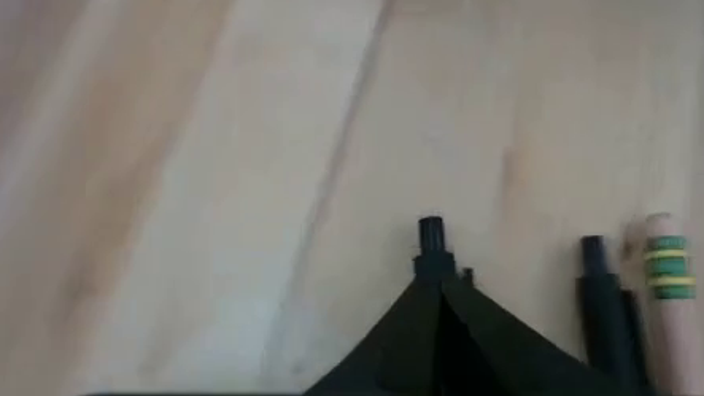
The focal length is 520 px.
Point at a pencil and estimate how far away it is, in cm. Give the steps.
Position in the image: (668, 267)
Edges: (650, 308), (695, 302)
Apparent span = √((695 - 650)² + (308 - 302)²) = 45 px
True span ≈ 1.1 cm
Depth = focal length × true span / apparent span = 520 × 1.1 / 45 = 12.7 cm
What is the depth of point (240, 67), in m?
0.146
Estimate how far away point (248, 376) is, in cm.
12.0
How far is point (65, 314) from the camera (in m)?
0.126
